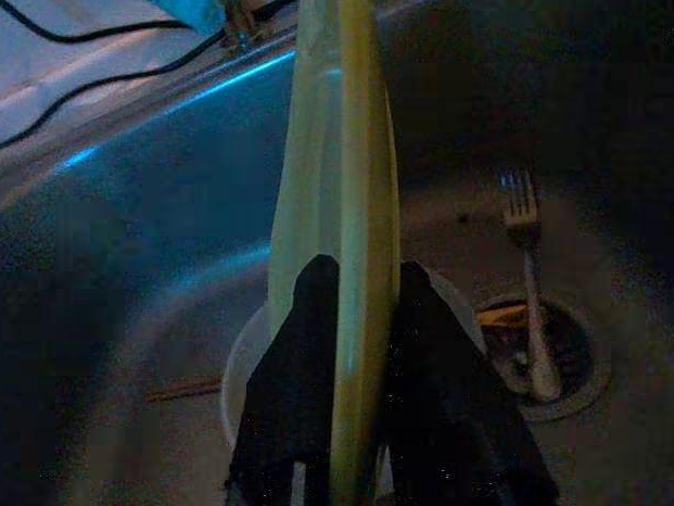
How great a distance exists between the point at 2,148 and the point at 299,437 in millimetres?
466

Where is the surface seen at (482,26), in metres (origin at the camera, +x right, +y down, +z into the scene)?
(0.092, -0.143, 0.270)

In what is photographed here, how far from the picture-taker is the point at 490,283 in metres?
0.33

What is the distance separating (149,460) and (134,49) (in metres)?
0.33

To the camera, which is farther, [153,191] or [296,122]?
[153,191]

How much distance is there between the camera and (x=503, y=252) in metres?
0.34

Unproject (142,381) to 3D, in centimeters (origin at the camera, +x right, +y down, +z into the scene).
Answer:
(-16.5, 10.9, 36.3)

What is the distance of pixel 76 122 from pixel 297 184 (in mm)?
277

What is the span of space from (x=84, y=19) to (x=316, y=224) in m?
0.32

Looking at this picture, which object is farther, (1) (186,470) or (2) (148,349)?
(2) (148,349)

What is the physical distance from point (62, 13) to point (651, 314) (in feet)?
1.62

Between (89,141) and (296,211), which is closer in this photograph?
(296,211)

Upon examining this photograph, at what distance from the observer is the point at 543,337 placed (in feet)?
0.98

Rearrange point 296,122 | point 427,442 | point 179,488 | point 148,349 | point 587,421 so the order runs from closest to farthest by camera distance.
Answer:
point 427,442 < point 296,122 < point 587,421 < point 179,488 < point 148,349

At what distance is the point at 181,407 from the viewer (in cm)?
34.4

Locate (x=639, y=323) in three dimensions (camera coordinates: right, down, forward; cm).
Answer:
(20.0, 4.6, 28.6)

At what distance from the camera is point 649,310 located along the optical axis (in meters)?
0.29

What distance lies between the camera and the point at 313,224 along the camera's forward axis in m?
0.18

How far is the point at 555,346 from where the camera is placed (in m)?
0.30

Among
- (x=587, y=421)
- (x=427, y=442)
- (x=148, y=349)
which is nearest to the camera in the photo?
(x=427, y=442)

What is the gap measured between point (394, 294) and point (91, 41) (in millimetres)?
401

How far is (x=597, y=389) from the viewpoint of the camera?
27.3 cm

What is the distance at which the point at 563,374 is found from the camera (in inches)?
11.29
